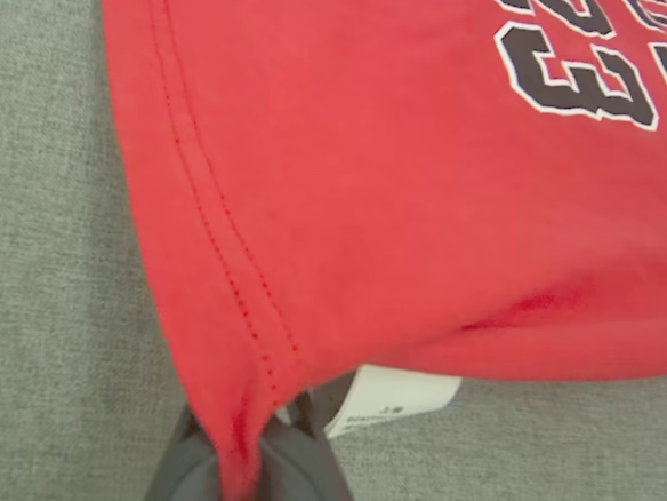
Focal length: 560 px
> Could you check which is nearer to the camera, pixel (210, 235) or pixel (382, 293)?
Pixel (210, 235).
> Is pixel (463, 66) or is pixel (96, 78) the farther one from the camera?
That would be pixel (463, 66).
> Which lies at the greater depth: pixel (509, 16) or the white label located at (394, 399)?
Pixel (509, 16), it's more distant.
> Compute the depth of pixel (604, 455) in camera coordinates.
It's about 6.6 in away.
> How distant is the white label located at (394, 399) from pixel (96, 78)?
roughly 4.1 in
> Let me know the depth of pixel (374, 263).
Roughly 5.3 in.
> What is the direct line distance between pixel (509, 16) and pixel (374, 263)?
Roughly 5.0 in in a straight line.
